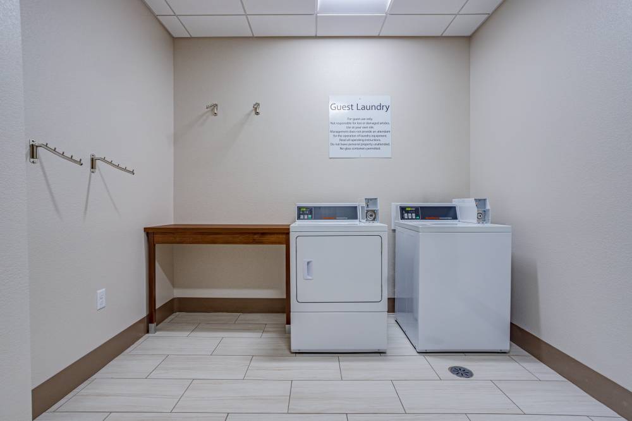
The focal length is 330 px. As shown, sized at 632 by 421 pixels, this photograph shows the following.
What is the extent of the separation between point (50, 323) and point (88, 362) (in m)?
0.40

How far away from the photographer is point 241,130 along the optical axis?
2.88 metres

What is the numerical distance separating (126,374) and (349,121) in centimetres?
240

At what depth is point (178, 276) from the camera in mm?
2922

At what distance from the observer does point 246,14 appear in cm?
250

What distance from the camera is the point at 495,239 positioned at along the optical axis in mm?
2043

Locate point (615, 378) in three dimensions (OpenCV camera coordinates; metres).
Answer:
(1.37, 0.77, 1.50)

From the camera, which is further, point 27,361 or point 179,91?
point 179,91

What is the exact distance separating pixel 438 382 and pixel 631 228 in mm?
1155

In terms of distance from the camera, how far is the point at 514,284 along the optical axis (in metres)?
2.29

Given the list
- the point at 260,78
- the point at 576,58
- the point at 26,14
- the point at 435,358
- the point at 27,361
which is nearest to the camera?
the point at 27,361

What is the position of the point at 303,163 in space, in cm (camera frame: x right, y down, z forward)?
(-11, -41, 288)

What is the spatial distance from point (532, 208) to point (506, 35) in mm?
1265

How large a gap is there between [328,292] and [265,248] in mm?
1015

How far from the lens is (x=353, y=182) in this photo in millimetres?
2879

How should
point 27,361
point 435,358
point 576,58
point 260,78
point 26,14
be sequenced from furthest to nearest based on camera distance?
1. point 260,78
2. point 435,358
3. point 576,58
4. point 26,14
5. point 27,361

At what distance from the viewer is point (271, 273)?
2918 millimetres

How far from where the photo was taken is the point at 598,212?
160 cm

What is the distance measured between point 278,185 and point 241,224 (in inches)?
18.5

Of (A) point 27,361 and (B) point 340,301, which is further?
(B) point 340,301

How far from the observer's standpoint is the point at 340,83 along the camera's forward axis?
9.42 feet

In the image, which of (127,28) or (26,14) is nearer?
(26,14)

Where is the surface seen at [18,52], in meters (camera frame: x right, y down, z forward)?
(-1.00, -0.53, 1.11)
